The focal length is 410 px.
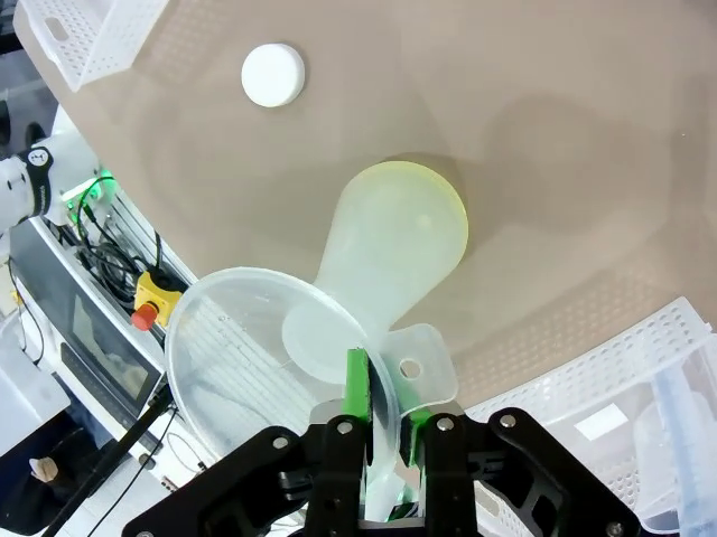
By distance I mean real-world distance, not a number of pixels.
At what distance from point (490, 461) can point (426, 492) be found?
2.8 cm

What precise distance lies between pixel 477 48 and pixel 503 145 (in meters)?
0.072

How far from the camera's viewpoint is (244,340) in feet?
0.557

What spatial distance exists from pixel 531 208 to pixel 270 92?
221 mm

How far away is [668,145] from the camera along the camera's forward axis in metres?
0.219

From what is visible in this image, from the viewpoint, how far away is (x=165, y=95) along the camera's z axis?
34.4 centimetres

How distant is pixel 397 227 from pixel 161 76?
27.7 cm

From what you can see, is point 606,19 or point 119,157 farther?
point 119,157

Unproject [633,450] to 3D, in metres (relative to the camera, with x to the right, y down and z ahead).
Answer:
(0.302, 0.194, 0.347)

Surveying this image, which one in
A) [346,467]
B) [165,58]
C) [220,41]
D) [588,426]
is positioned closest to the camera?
[346,467]

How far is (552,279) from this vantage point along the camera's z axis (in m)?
0.301

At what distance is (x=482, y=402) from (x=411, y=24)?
0.346 metres

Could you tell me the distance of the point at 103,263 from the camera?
2.333ft

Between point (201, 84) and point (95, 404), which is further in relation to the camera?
point (95, 404)

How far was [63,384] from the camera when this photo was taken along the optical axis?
1069mm

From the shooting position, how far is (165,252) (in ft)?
2.160

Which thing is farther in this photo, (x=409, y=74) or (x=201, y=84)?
(x=201, y=84)

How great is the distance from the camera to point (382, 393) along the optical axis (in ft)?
0.421

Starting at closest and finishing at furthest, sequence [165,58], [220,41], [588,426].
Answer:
[220,41] < [165,58] < [588,426]

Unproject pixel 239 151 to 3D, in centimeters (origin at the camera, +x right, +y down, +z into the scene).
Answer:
(-11.0, -11.3, 34.6)

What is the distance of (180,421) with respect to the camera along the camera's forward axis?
85.7 cm

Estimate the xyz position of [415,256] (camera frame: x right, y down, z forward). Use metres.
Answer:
(0.043, -0.015, 0.316)

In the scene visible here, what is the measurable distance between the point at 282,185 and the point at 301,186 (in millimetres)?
19
